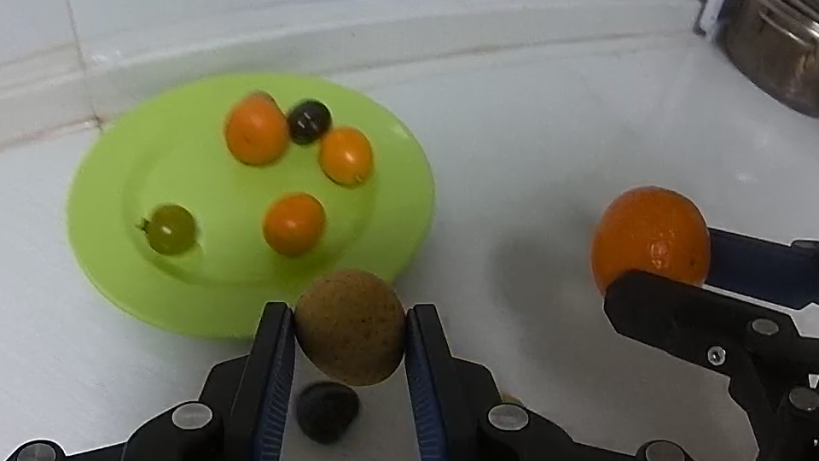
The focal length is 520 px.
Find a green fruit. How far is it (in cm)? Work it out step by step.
Position in the image: (172, 227)
Edge pixels: (157, 205), (183, 253)
Apparent size = sqrt((183 - 157)^2 + (253 - 205)^2) = 55 px
Actual size: about 2.9 cm
Depth = focal length * actual size / apparent size = 520 * 2.9 / 55 = 27.4 cm
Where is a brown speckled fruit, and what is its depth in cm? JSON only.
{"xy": [350, 329], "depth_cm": 10.9}
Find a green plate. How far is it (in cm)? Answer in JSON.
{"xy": [117, 238], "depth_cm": 27.0}
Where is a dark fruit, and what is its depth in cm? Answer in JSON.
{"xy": [310, 120], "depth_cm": 33.3}
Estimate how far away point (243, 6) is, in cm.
37.1
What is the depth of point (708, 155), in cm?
38.0
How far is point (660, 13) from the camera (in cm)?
52.8
